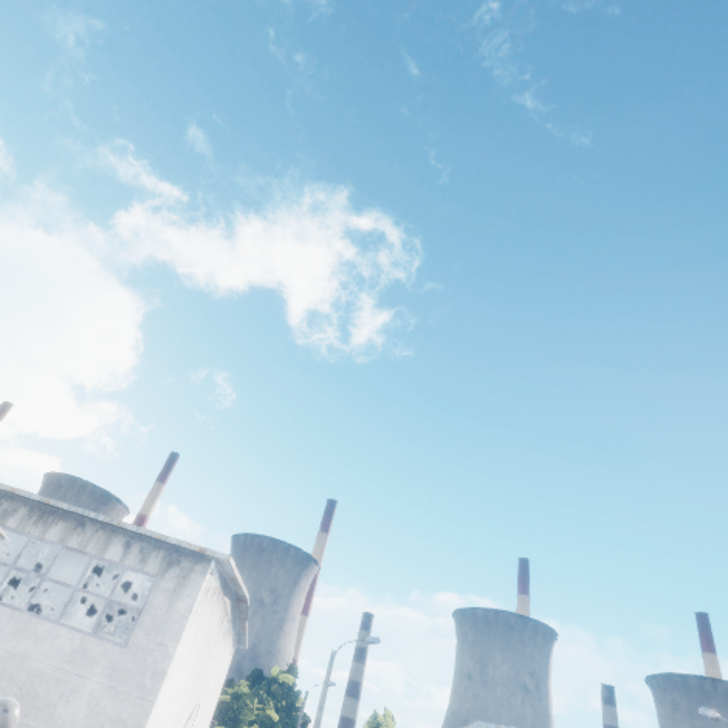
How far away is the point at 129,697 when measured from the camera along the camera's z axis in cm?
1296

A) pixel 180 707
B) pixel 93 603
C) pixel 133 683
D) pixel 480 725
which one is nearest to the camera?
pixel 133 683

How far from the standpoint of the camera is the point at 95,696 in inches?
505

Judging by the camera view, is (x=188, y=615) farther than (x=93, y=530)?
No

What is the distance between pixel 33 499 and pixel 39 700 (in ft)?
19.2

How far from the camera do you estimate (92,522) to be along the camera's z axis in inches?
612

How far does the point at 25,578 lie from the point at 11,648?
18.9 m

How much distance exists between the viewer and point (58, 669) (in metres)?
13.0

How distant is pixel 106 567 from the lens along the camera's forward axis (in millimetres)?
23998

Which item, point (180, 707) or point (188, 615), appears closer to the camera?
point (188, 615)

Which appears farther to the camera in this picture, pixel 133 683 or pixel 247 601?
pixel 247 601

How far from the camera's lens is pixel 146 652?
44.8 feet

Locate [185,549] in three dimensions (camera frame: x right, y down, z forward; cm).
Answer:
(-591, 606, 1552)

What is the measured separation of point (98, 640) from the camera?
13.6m

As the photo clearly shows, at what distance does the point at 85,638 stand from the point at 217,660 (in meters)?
10.6

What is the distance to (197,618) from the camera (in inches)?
615

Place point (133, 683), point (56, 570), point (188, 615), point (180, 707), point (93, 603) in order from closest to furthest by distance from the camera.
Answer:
point (133, 683)
point (188, 615)
point (180, 707)
point (56, 570)
point (93, 603)

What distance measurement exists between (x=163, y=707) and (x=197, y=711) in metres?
8.03

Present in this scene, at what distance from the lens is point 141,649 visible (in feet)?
44.9

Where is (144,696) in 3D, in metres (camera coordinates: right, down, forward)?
(-6.13, 9.22, 13.05)

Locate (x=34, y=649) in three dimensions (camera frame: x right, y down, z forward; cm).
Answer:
(-945, 820, 1317)

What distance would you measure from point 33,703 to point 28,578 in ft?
64.7

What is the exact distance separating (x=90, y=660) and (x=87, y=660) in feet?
0.28
